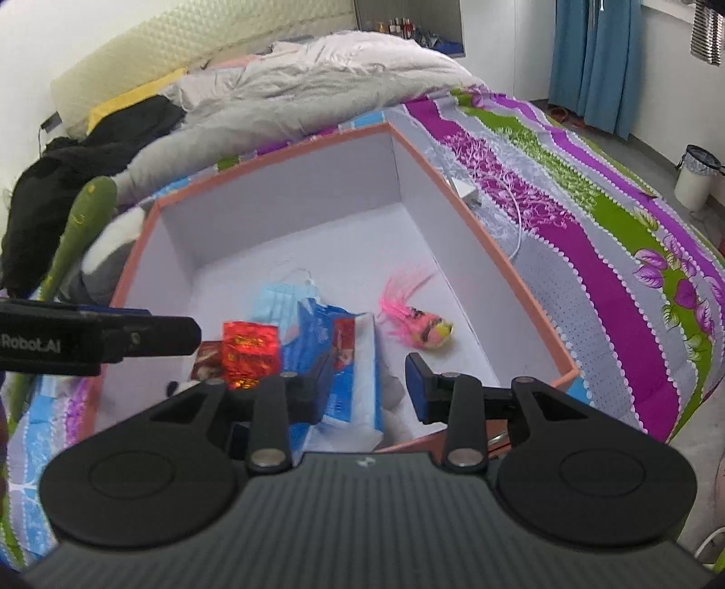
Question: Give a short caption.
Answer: A black robot gripper reaches towards a white box of assorted small items.

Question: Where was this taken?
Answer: It was taken in a bedroom, with an open box on a colourful bedspread.

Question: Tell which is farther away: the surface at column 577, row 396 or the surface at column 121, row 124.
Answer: Of the surface at column 577, row 396 and the surface at column 121, row 124, the one farther from the camera is the surface at column 121, row 124.

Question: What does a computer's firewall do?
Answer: Filters network traffic

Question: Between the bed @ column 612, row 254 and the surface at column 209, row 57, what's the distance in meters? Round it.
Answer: The bed @ column 612, row 254 and the surface at column 209, row 57 are 1.94 metres apart.

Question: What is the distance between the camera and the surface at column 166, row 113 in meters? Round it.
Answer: The z-distance from the camera to the surface at column 166, row 113 is 0.77 metres.

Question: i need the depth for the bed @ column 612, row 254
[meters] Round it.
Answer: The camera is separated from the bed @ column 612, row 254 by 0.32 metres.

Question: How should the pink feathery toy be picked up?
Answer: Gently, by its solid body

